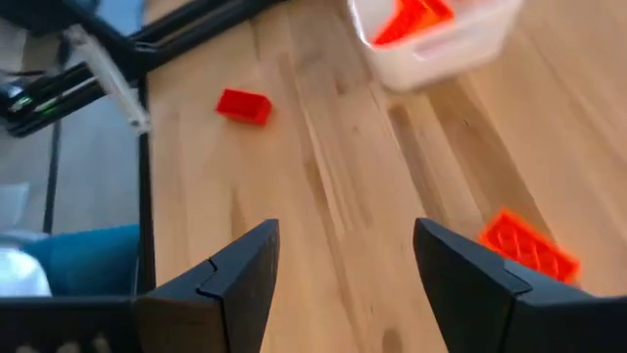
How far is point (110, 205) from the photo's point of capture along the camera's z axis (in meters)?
1.485

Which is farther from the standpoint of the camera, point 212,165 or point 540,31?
point 212,165

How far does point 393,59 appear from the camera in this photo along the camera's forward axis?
0.279 m

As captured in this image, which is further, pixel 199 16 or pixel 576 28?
pixel 199 16

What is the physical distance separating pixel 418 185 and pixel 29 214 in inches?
83.30

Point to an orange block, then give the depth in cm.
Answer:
[530,244], 24.2 cm

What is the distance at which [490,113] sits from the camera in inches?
11.73

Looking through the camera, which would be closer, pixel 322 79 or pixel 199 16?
pixel 322 79

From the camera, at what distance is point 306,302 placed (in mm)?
302

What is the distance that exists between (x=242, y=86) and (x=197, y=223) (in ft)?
0.592

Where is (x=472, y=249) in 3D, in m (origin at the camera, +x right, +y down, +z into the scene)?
(0.039, 0.018, 0.079)

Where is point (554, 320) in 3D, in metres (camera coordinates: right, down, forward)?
(0.038, 0.023, 0.050)

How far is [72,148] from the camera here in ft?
5.625

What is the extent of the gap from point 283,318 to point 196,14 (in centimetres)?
42.8

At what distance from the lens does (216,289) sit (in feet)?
0.199

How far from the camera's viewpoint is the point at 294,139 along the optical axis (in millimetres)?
360

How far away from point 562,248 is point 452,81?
17.8 centimetres

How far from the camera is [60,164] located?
1702 millimetres
